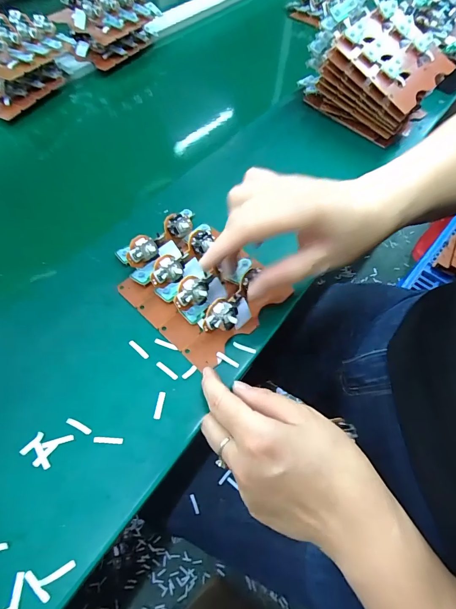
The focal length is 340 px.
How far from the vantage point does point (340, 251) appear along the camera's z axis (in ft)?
0.800

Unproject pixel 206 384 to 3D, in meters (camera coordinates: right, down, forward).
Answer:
(-0.016, 0.058, 0.246)

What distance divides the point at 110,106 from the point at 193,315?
0.537 metres

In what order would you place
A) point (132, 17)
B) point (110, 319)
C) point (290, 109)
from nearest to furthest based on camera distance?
point (110, 319) < point (290, 109) < point (132, 17)

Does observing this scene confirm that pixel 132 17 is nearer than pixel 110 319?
No

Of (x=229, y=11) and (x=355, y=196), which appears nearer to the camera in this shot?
(x=355, y=196)

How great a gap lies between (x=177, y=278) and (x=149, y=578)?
836 millimetres

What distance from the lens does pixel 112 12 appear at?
53.4 cm

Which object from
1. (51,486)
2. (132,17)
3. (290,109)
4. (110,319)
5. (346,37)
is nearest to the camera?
(51,486)

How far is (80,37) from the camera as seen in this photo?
0.541 m

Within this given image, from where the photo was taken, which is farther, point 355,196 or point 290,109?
point 290,109

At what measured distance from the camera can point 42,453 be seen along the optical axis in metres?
0.242

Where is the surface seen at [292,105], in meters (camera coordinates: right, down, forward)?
(0.096, -0.296, 0.503)

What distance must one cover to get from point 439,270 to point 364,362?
580 mm

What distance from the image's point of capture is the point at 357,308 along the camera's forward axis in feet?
1.574

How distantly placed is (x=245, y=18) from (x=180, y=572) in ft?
4.245

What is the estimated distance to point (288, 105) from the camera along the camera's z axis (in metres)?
0.505

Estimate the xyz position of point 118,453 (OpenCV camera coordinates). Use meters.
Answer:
(-0.080, 0.109, 0.247)

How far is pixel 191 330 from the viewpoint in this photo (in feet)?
0.982

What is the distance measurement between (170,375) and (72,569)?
0.136 meters

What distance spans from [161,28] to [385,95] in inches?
17.38

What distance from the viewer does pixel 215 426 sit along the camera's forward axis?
230mm

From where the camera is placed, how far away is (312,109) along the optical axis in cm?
49.4
